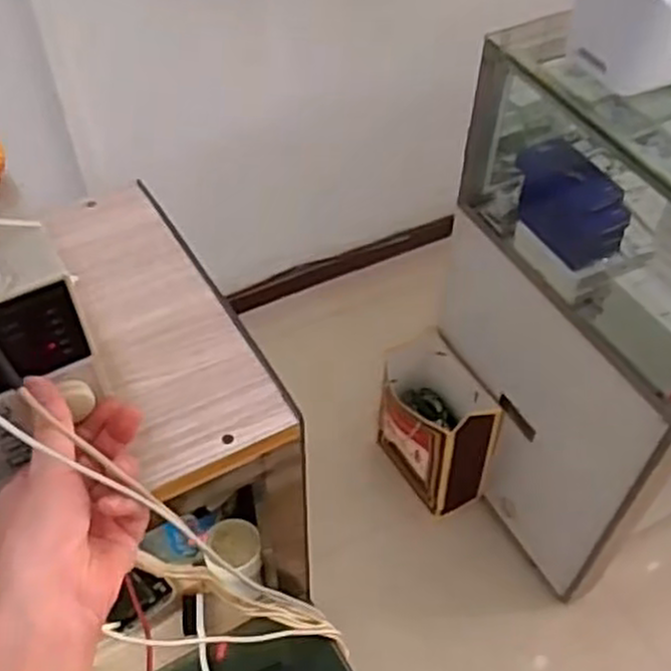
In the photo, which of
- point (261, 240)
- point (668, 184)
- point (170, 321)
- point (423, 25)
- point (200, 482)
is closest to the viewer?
point (200, 482)

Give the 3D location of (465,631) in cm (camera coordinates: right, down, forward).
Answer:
(27.4, 62.4, 160.7)

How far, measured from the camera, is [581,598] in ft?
4.925

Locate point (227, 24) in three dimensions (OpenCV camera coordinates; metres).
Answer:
(-0.198, -0.566, 1.531)

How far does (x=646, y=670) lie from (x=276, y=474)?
1186mm

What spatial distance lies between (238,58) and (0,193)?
1.229m

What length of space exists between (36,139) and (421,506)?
41.46 inches

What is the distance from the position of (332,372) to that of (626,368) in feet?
2.430

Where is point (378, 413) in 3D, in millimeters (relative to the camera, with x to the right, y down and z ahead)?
(95, 175, 1738)

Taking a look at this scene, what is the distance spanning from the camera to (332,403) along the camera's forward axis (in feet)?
5.763

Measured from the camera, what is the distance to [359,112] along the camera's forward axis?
174.3cm

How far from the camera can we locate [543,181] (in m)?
1.225

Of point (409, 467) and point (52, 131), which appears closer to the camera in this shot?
point (52, 131)

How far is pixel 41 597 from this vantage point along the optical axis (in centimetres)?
36.7

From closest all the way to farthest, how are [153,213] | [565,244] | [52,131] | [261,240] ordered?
[153,213], [565,244], [52,131], [261,240]

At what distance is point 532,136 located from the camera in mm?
1467

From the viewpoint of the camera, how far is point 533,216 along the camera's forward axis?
4.083 ft

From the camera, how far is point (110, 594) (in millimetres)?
397

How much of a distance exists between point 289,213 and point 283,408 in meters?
1.338

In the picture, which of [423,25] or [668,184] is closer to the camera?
[668,184]

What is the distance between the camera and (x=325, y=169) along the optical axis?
1.803m

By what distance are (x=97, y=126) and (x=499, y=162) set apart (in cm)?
74.2
